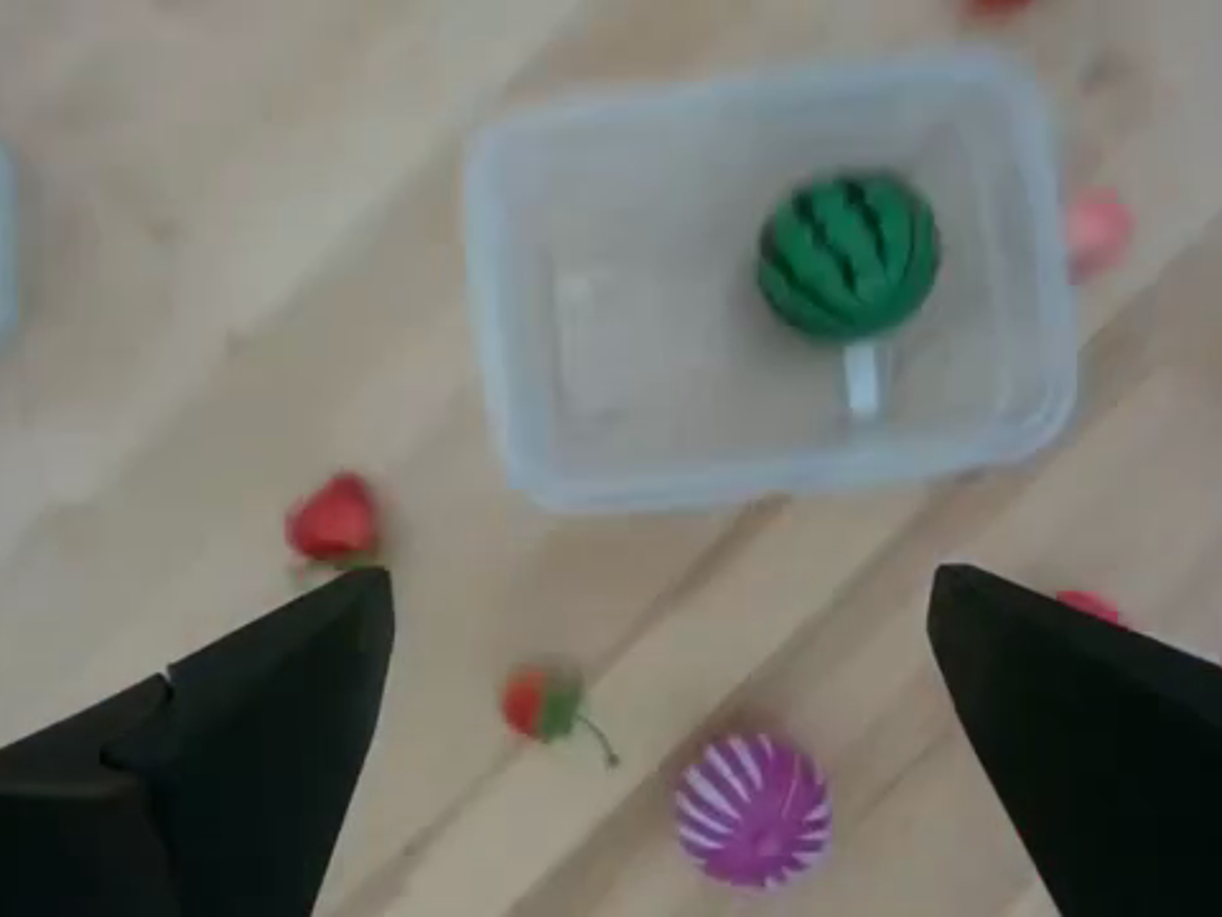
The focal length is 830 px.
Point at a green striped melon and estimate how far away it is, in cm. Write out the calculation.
Pixel: (851, 250)
Opposite edges: (759, 257), (938, 257)
Span in the image = 938 - 759 = 179 px
True span ~ 5.8 cm
Distance from the camera = focal length * true span / span in the image = 830 * 5.8 / 179 = 26.9 cm
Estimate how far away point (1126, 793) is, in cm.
7.3
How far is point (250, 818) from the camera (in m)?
0.072
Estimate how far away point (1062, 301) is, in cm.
24.3
